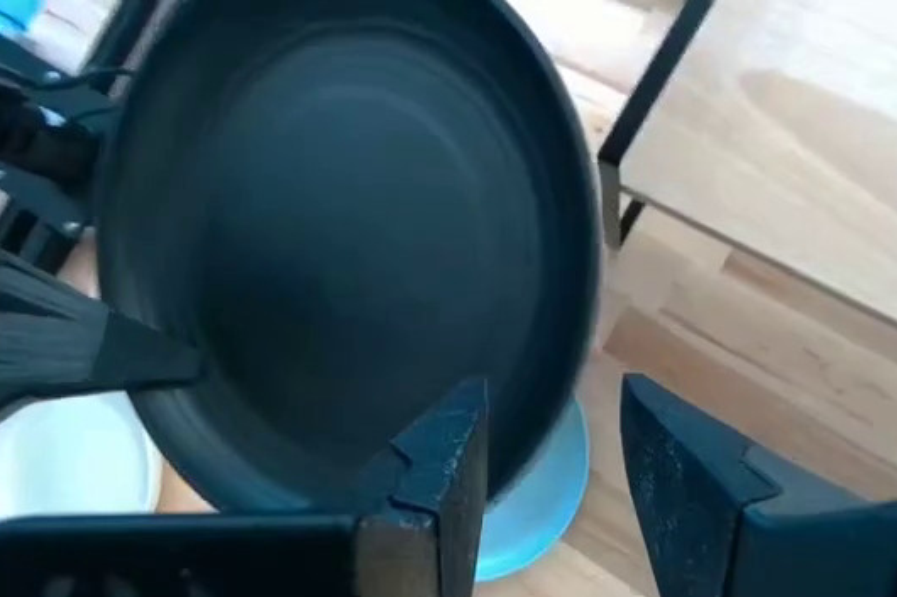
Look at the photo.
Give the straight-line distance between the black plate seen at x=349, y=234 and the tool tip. Around 5.4in to the black plate seen at x=349, y=234.
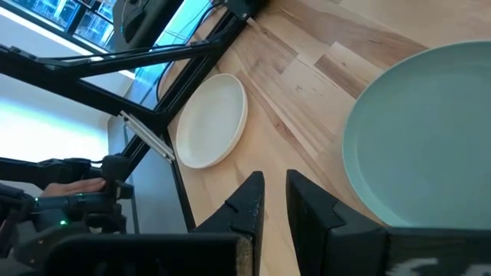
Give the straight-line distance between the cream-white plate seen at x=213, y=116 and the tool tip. Around 15.6in to the cream-white plate seen at x=213, y=116.
